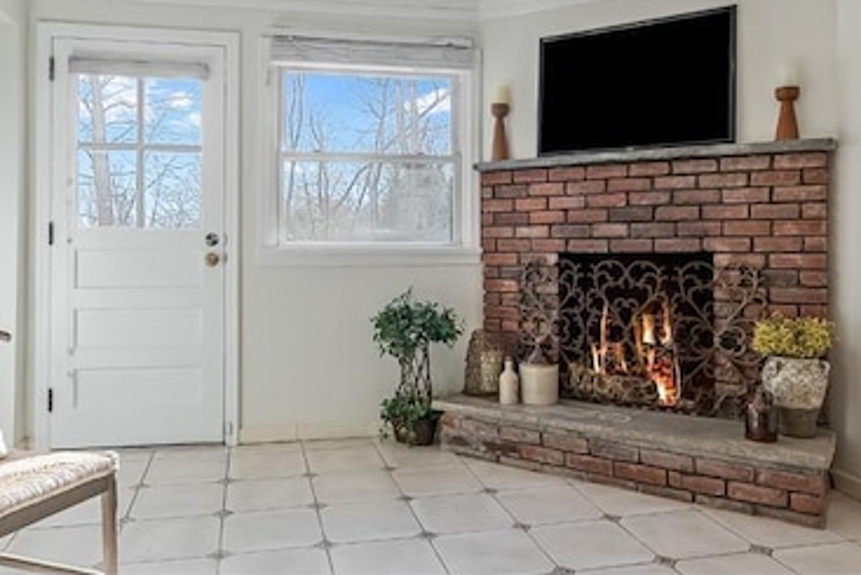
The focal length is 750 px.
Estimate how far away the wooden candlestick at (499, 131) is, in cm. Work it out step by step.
Edge pixels: (500, 102), (500, 161)
Actual size: about 30.4 cm
Apparent size = 161 - 102 = 59 px
Depth = focal length * actual size / apparent size = 750 * 30.4 / 59 = 386.4 cm
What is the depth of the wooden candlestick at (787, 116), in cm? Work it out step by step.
Edge pixels: (787, 84), (787, 141)
Actual size: about 23.9 cm
Apparent size = 141 - 84 = 57 px
Depth = focal length * actual size / apparent size = 750 * 23.9 / 57 = 314.5 cm
